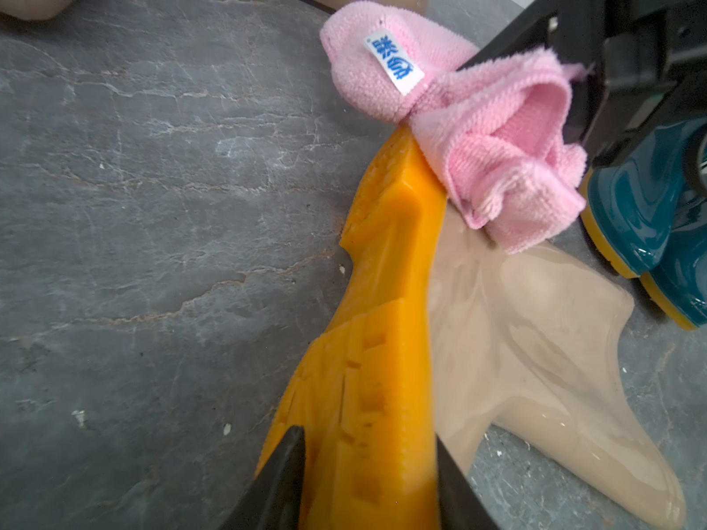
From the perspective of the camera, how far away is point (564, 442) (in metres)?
0.180

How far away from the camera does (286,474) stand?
0.240 feet

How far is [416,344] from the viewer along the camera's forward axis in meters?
0.081

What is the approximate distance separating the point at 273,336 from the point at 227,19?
0.670 ft

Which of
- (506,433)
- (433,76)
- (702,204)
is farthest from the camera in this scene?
(702,204)

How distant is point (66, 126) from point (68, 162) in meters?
0.019

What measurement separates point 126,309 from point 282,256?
70 mm

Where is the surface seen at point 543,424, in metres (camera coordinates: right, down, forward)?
(0.118, 0.092, 0.180)

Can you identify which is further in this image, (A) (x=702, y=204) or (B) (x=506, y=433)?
(A) (x=702, y=204)

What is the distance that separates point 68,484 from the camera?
10.2 centimetres

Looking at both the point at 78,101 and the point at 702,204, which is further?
the point at 702,204

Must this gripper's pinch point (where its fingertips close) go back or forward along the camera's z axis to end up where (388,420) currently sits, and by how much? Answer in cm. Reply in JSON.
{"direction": "back", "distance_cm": 2.5}

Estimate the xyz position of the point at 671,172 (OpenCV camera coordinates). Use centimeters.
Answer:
(32.7, -8.9, 29.7)

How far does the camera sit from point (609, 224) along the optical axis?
0.979 feet

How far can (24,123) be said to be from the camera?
0.134m

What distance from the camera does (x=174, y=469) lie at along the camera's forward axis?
0.376 feet

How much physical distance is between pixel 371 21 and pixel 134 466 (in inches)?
8.41

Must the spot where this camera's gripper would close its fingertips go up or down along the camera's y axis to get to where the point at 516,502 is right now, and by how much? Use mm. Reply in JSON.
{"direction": "down", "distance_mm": 79}

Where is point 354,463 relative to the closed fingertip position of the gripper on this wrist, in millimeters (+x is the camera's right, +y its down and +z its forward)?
(-2, -8, -26)

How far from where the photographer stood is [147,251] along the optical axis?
13.7cm

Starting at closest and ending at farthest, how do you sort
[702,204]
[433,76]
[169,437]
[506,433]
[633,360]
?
[169,437] → [433,76] → [506,433] → [633,360] → [702,204]

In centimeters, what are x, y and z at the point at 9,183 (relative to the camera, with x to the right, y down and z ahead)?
(-14.0, -3.1, 12.5)

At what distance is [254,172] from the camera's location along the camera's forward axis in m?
0.174

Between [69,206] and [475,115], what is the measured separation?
0.566 feet

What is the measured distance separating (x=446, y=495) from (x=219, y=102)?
0.677ft

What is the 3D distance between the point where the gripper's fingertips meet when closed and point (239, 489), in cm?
6.4

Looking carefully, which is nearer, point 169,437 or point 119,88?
point 169,437
